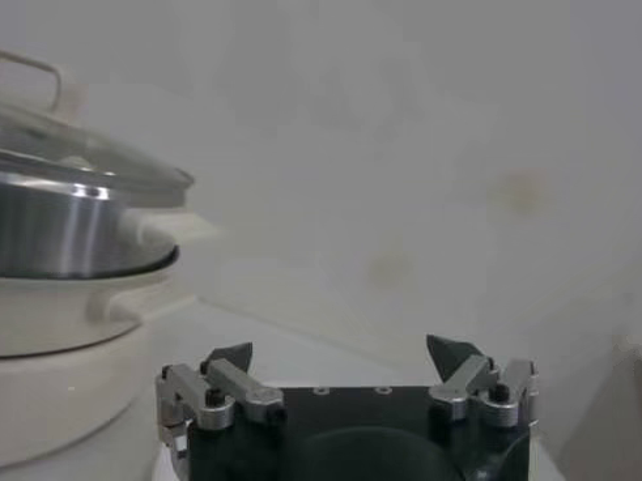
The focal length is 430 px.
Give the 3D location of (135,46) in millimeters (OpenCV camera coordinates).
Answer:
(-297, -310, 691)

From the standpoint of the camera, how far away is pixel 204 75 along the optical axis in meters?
0.685

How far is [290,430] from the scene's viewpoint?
0.464 feet

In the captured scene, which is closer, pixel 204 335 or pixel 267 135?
pixel 204 335

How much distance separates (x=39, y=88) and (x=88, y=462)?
25.04 inches

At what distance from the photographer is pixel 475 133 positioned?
2.060ft

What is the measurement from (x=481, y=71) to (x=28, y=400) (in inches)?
25.44

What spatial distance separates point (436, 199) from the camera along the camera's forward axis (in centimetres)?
64.5

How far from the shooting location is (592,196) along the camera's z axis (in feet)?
2.019

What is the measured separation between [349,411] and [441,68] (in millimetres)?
589

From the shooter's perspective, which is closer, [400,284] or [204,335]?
[204,335]

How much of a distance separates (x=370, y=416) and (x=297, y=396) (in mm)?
30

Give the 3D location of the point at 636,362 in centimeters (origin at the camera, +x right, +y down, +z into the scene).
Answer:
(46.9, 18.2, 62.9)

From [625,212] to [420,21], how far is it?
0.403 meters

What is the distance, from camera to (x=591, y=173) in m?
0.613

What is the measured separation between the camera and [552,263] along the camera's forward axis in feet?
2.072

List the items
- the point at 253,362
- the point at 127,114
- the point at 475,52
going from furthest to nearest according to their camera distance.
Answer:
the point at 127,114 > the point at 475,52 > the point at 253,362

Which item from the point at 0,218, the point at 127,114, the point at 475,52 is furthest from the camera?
the point at 127,114

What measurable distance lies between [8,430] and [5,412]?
16 millimetres

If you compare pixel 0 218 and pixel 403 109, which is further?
pixel 403 109

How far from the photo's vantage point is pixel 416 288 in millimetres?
662

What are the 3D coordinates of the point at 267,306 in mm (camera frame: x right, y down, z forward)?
(-87, 107, 696)

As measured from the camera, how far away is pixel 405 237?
2.153 feet
